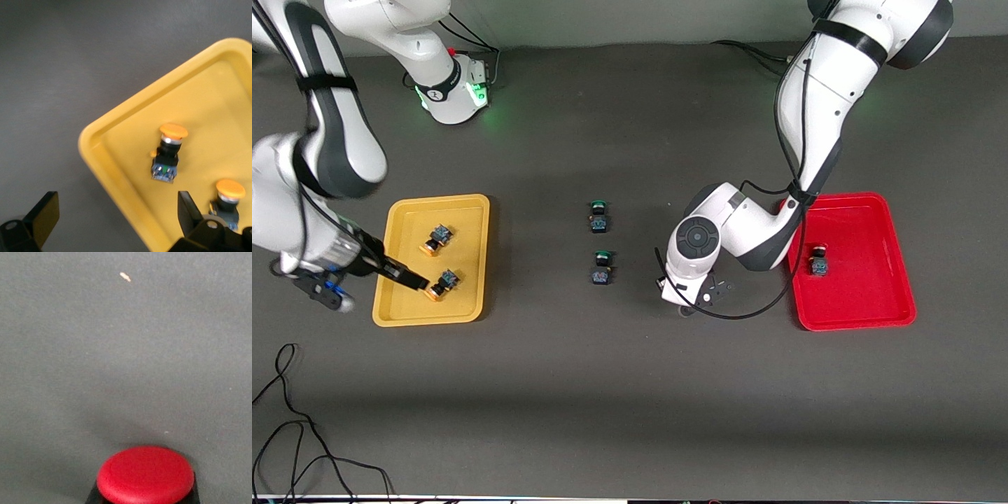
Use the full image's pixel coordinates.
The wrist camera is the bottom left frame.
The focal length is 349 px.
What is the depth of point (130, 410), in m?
0.154
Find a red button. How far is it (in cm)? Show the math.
Pixel: (145, 477)
Opposite edges: (97, 479), (194, 479)
Size in pixels = 194 - 97 = 97 px
Physical size ≈ 3.7 cm
Depth = focal length * physical size / size in pixels = 349 * 3.7 / 97 = 13.3 cm
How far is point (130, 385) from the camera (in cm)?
15.1
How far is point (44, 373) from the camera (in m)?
0.151
